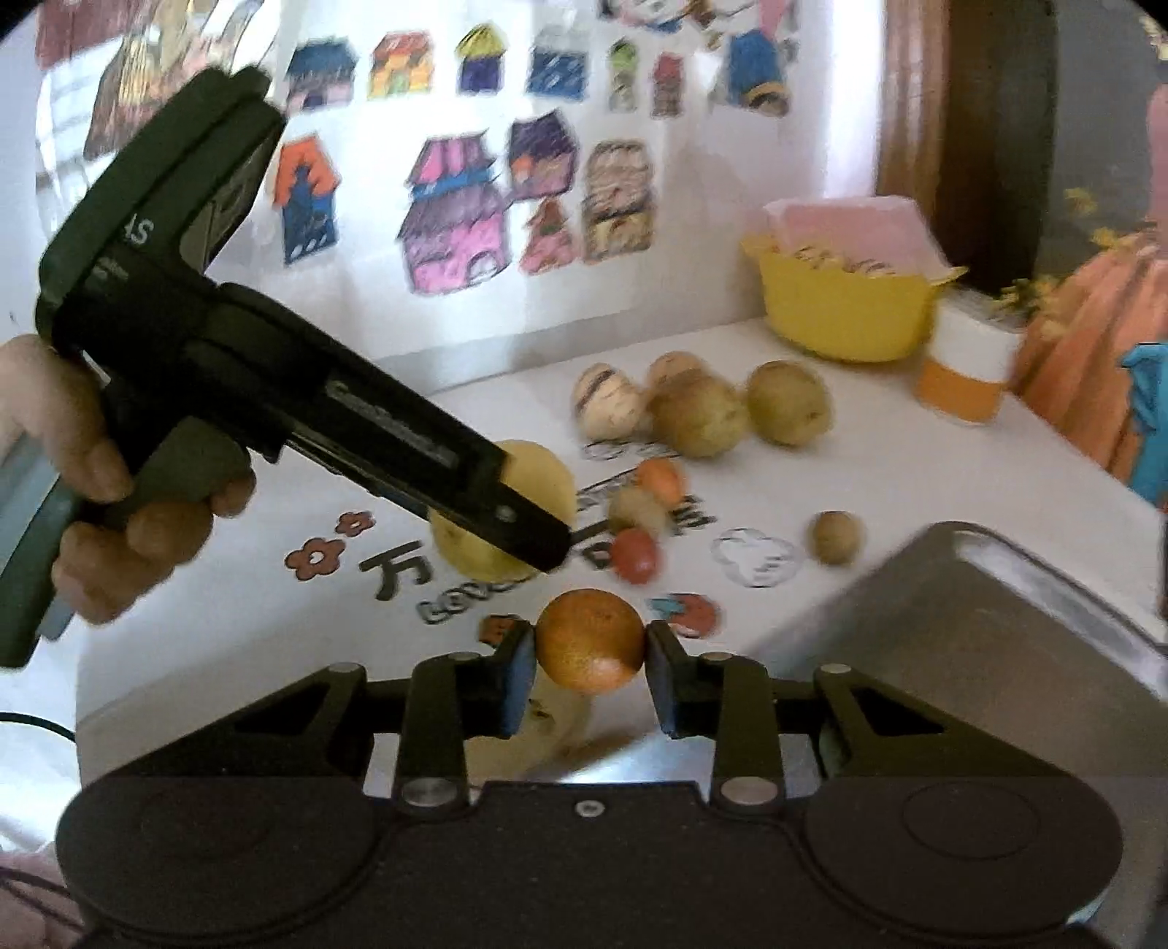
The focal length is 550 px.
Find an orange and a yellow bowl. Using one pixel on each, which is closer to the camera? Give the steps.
Orange: at (590, 637), depth ~ 13.2 cm
Yellow bowl: at (837, 314), depth ~ 41.0 cm
Comparison: 13.2 < 41.0
Closer to the camera: orange
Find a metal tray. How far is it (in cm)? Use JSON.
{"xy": [963, 620], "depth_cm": 21.4}
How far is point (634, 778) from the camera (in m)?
0.162
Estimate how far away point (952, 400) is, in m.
0.377
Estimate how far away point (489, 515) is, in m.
0.137
